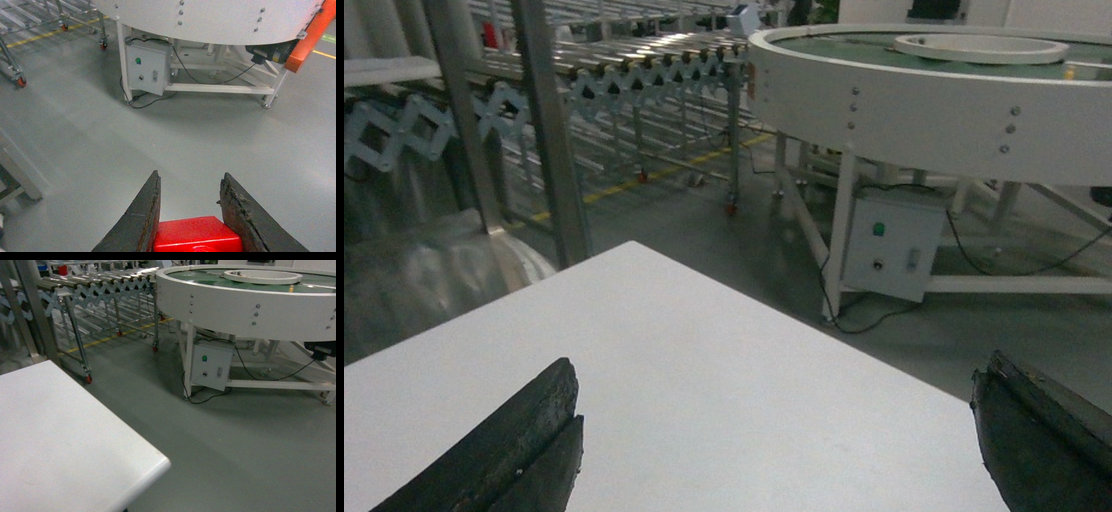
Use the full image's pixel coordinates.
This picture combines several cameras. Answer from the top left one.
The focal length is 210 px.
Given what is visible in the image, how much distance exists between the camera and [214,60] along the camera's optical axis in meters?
1.883

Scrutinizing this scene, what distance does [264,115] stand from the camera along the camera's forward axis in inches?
64.83

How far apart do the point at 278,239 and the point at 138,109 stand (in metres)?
1.575

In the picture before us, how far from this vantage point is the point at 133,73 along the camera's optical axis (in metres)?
1.403

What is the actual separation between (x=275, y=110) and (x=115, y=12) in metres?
1.369

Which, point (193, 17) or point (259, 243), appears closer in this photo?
point (259, 243)

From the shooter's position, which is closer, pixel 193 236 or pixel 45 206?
pixel 193 236

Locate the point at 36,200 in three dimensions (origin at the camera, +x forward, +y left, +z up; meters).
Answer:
(1.081, 0.697, -0.361)

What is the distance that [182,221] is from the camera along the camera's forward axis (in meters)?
0.102

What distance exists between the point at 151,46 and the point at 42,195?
1036mm

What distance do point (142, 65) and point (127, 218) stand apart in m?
1.356

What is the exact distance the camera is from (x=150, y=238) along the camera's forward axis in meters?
0.079

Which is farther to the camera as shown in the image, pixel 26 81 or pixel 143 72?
pixel 26 81

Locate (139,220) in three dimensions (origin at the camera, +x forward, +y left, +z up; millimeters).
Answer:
(68, 10, -29)

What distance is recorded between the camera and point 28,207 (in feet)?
3.481

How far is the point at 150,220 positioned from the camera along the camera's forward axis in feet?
0.243

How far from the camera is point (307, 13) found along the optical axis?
1.119 metres

